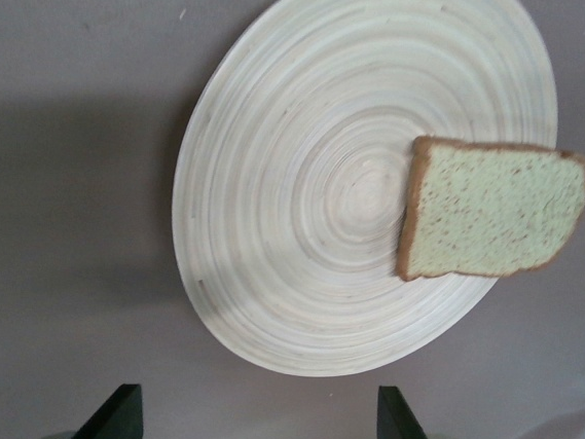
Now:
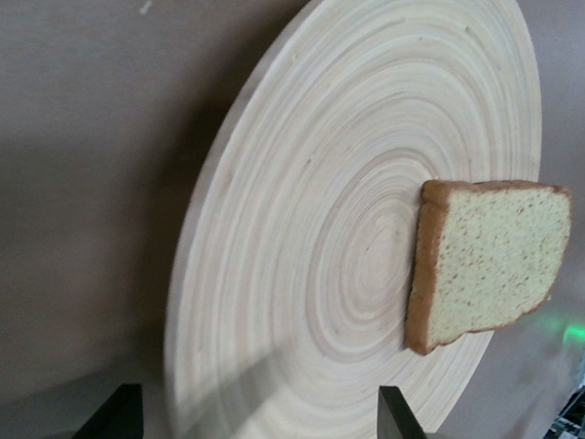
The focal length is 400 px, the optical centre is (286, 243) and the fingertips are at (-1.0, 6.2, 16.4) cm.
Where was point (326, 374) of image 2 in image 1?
[311, 272]
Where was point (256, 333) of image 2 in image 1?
[244, 224]
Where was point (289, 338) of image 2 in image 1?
[276, 236]
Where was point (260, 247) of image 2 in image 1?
[244, 165]
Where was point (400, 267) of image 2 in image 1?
[392, 206]
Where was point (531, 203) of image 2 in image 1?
[529, 165]
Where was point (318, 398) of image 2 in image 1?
[301, 287]
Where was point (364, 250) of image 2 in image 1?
[350, 185]
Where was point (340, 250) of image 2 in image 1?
[324, 181]
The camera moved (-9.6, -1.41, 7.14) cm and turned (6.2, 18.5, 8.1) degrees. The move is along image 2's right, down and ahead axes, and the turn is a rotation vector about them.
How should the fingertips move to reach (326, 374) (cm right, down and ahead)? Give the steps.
Match in image 1: (311, 272)
Lens distortion: small
With the camera's turn undone = (311, 272) rotated by (-6.2, -18.5, -8.1) degrees = (186, 323)
Shift in x = 186 - 326 = -140 px
Pixels from centre = 186 - 286 = -100 px
Depth = (focal length * move right - pixels from centre * move ahead) / shift = (400 * (-9.6) - (-100) * 7.14) / (-140) = (-3840 - (-714)) / (-140) = -3126 / (-140) = 22.3 cm
Right of the camera = (x - centre x) * depth / focal length = (326 - 286) * 22.3 / 400 = 2.2 cm
Down from the camera = (y - centre y) * depth / focal length = (374 - 243) * 22.3 / 400 = 7.3 cm
From the fingertips = (right, down, depth) - fingertips = (2.2, 7.3, 22.3) - (-1.0, 6.2, 16.4) = (3.2, 1.1, 5.9) cm
Between the fingers? no
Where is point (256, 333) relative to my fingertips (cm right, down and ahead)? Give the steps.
Match in image 1: (244, 224)
Lens distortion: small
With the camera's turn undone = (244, 224) rotated by (-6.2, -18.5, -8.1) degrees = (105, 284)
Shift in x = 105 - 256 = -151 px
Pixels from centre = 105 - 286 = -181 px
Depth = (focal length * move right - pixels from centre * move ahead) / shift = (400 * (-9.6) - (-181) * 7.14) / (-151) = (-3840 - (-1292.34)) / (-151) = -2547.66 / (-151) = 16.9 cm
Right of the camera = (x - centre x) * depth / focal length = (256 - 286) * 16.9 / 400 = -1.3 cm
Down from the camera = (y - centre y) * depth / focal length = (333 - 243) * 16.9 / 400 = 3.8 cm
From the fingertips = (right, down, depth) - fingertips = (-1.3, 3.8, 16.9) - (-1.0, 6.2, 16.4) = (-0.3, -2.4, 0.5) cm
Between the fingers? no
